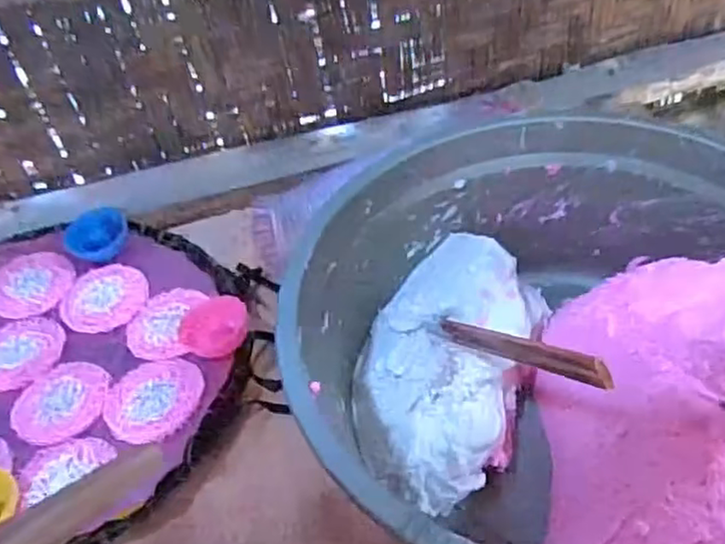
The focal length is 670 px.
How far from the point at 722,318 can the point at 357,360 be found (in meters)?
0.285

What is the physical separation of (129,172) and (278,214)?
28.3 centimetres

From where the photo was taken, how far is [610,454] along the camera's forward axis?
439mm

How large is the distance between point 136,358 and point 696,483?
18.47 inches

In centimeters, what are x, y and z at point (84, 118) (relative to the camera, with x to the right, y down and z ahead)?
(-34.9, -19.1, 90.9)

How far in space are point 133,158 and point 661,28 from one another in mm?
772

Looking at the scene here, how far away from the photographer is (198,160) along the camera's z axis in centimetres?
96.1

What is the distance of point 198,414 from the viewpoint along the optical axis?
555mm

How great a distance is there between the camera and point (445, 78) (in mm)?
938

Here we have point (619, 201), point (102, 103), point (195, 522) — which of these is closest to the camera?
point (195, 522)

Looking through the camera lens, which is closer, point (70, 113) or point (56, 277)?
point (56, 277)

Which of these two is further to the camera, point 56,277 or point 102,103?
point 102,103

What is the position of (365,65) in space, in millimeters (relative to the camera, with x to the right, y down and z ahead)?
(7, -266, 900)

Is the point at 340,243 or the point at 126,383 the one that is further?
the point at 126,383

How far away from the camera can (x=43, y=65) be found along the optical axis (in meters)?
0.865

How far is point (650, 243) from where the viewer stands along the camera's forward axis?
0.611 m

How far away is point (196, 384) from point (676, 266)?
408 millimetres

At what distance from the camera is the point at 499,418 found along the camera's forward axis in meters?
0.522

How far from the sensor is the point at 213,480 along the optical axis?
56.9 centimetres

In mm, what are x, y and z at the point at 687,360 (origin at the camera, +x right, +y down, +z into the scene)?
(220, 60, 431)

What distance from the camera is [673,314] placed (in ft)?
1.505

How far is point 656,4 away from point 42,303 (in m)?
0.878

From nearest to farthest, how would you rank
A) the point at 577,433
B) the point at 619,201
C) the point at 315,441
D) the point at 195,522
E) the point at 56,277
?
the point at 315,441 < the point at 577,433 < the point at 195,522 < the point at 619,201 < the point at 56,277
